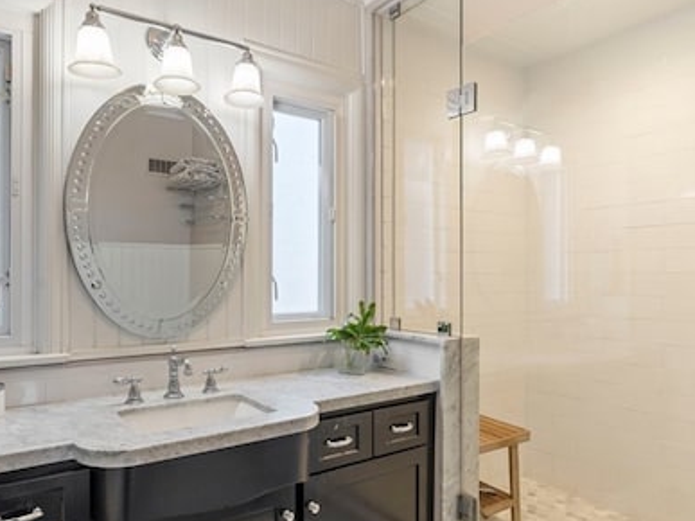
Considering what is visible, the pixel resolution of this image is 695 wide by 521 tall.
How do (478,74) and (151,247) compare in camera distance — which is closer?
(151,247)

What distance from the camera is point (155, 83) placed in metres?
1.86

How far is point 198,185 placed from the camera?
79.7 inches

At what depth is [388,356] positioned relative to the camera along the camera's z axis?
2.33 m

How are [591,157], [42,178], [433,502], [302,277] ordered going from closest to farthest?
1. [42,178]
2. [433,502]
3. [302,277]
4. [591,157]

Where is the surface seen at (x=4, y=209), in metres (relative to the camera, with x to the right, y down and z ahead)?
(-1.16, -0.17, 1.62)

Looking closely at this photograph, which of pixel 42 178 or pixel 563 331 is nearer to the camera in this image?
pixel 42 178

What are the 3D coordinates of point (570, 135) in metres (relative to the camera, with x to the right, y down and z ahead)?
(1.19, -0.67, 2.97)

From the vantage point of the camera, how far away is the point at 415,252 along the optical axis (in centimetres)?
256

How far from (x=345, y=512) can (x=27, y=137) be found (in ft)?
5.58

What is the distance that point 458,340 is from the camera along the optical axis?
2126 mm

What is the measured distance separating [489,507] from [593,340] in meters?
1.10

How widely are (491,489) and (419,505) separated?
2.07 ft

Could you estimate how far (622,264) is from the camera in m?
2.79

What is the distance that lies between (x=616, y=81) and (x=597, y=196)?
602mm

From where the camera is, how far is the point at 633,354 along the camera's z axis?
2744mm

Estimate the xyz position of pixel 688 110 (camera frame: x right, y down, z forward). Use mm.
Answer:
(1595, -698, 2651)

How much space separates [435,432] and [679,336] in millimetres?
1387

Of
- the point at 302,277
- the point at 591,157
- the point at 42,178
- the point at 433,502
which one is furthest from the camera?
the point at 591,157

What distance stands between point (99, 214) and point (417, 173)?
150cm

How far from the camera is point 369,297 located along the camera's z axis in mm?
2522

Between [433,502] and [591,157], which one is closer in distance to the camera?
[433,502]

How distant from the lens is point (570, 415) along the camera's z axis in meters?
2.93
